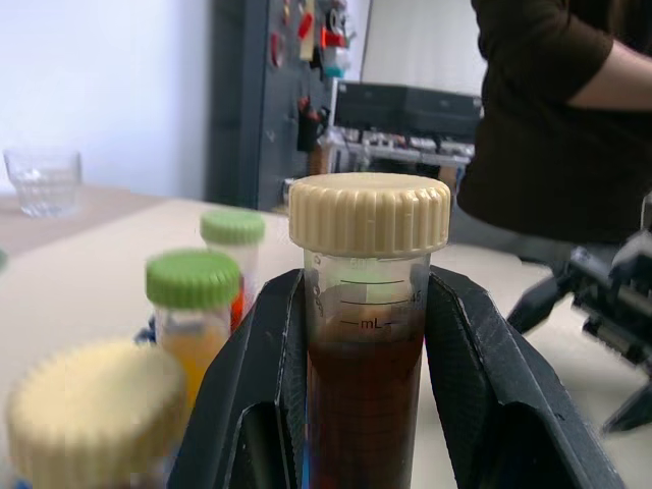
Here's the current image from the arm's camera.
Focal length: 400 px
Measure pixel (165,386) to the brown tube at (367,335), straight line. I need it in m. I get 0.051 m.
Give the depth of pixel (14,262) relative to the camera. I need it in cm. 39.6 cm or so.
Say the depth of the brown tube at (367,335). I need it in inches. The brown tube at (367,335) sits about 3.1 in away.
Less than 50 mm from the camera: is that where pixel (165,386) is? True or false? false
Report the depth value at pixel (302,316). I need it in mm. Pixel (302,316) sits about 87 mm away.
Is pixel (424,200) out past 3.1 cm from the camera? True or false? true
